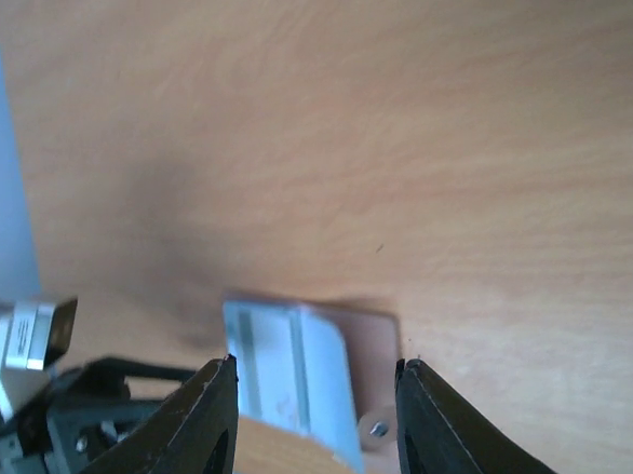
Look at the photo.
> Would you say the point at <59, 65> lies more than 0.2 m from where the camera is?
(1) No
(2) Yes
2
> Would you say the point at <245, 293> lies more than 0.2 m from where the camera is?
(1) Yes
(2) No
1
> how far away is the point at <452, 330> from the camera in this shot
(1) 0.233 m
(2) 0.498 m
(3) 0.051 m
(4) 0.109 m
1
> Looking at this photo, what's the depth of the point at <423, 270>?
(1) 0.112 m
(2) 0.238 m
2
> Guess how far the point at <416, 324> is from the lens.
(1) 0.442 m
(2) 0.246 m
2
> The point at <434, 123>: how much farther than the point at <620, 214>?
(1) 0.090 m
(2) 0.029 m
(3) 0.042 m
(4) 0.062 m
3
